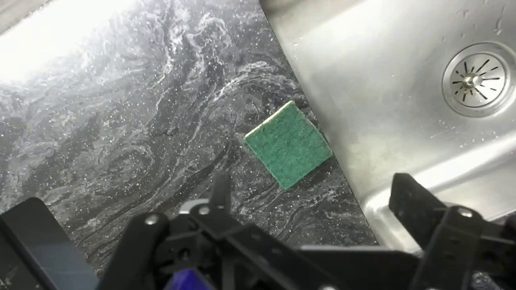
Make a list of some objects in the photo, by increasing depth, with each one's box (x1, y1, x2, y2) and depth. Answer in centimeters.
green sponge: [244, 101, 332, 189]; 34.0 cm
stainless steel sink: [261, 0, 516, 251]; 47.2 cm
metal sink strainer: [443, 43, 515, 117]; 47.2 cm

